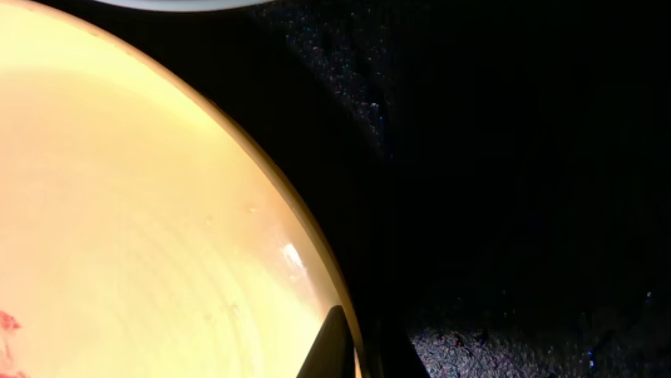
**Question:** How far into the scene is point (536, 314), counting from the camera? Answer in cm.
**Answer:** Approximately 9.1 cm.

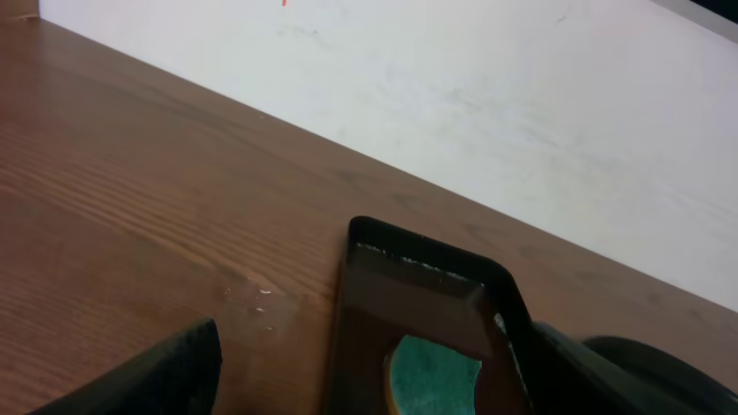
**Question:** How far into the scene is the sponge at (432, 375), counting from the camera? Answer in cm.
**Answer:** Approximately 26.6 cm.

